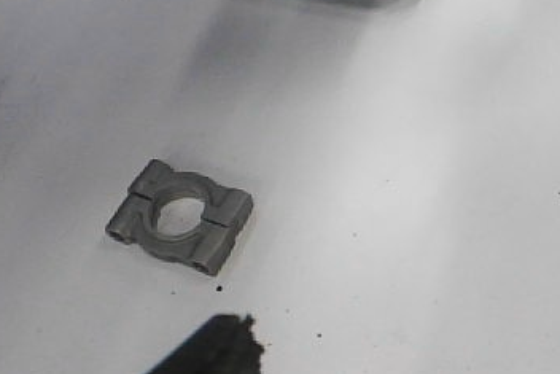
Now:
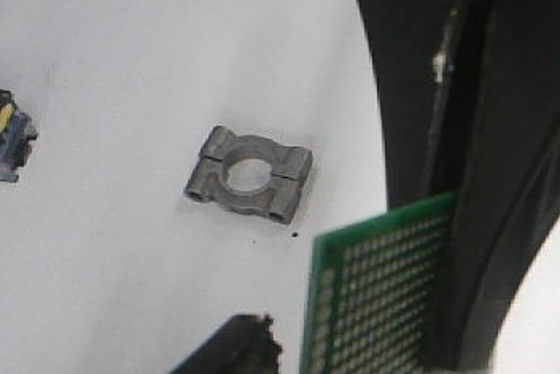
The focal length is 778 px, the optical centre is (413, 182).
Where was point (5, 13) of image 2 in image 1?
out of view
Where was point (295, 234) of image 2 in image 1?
[219, 288]
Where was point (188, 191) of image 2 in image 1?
[109, 230]
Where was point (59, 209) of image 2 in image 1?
out of view
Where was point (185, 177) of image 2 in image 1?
[109, 214]
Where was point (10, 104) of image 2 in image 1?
out of view
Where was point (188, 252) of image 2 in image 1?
[100, 299]
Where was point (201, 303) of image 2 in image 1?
[102, 358]
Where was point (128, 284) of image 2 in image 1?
[28, 330]
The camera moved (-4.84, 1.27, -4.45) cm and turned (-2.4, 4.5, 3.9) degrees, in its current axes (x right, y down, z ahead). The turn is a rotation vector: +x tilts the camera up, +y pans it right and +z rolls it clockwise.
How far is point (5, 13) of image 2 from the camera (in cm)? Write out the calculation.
In image 1: out of view, so can't triangulate
Depth ~ 44.0 cm
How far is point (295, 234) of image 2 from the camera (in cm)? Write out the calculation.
In image 1: (219, 288)
Lens distortion: small
Corrected for the turn = (219, 288) rotated by (2.4, -4.5, -3.9) degrees = (161, 272)
Parallax in x = 161 - 295 = -134 px
Pixels from centre = 161 - 413 = -252 px
Depth = (focal length * move right - pixels from centre * move ahead) / parallax = (778 * (-4.84) - (-252) * (-4.45)) / (-134) = (-3765.52 - 1121.4) / (-134) = -4886.92 / (-134) = 36.5 cm
